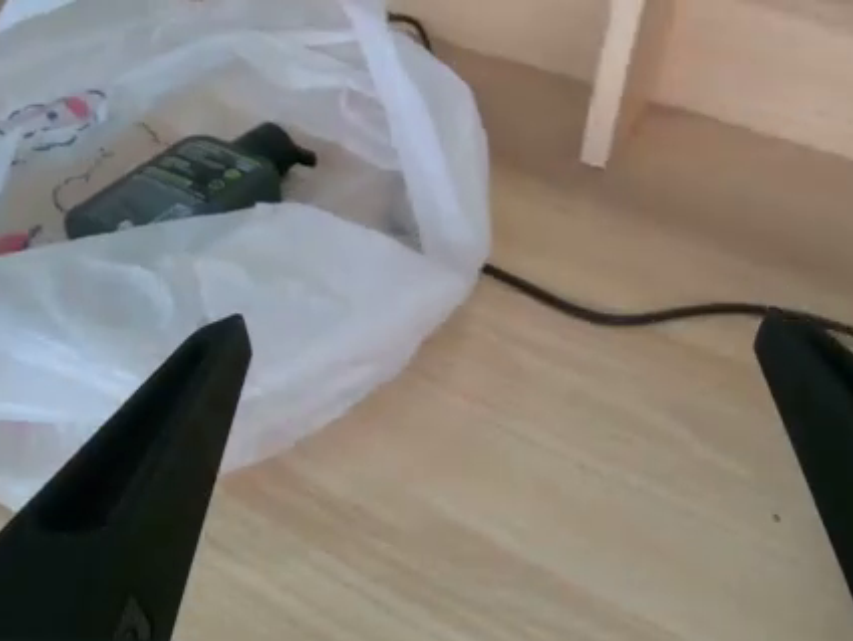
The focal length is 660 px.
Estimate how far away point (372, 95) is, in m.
0.38
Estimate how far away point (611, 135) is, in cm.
40.6
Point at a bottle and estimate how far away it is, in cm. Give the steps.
Pixel: (209, 177)
Edge pixels: (97, 193), (313, 155)
Span in pixels = sqrt((313 - 97)^2 + (193 - 155)^2) = 219 px
Actual span ≈ 11.7 cm
Depth = focal length * actual span / span in pixels = 660 * 11.7 / 219 = 35.3 cm
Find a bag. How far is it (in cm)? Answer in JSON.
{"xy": [1, 328], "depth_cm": 23.7}
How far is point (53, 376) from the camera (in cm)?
23.1
